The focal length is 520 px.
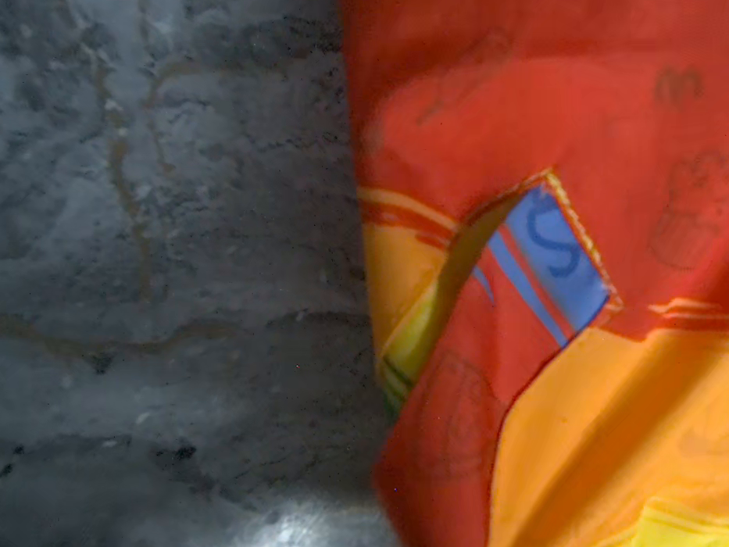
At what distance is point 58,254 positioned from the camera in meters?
0.112

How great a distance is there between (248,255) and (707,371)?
0.097m

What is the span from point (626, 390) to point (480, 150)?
0.051 m

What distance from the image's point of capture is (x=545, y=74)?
0.080 meters

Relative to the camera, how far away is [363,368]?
0.422ft

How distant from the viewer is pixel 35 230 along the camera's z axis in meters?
0.111

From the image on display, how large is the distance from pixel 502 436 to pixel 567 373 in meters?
0.016

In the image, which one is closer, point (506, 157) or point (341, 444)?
point (506, 157)

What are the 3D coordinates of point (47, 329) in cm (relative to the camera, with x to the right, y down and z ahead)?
(-5.8, 1.0, 11.2)

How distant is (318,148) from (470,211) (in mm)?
49

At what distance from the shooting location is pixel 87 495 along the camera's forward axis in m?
0.115

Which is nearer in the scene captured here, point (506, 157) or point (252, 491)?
point (506, 157)

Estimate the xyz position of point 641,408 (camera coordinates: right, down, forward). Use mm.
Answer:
(53, 24, 92)

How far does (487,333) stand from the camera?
0.087 m

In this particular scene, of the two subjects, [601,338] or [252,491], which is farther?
[252,491]

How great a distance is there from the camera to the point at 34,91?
11.0cm

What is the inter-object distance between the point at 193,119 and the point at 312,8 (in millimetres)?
34

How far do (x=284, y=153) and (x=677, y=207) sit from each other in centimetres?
8.1

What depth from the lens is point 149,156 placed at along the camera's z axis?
115mm

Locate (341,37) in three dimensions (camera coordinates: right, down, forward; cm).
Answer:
(-0.4, -4.9, 12.4)

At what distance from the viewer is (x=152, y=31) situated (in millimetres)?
114
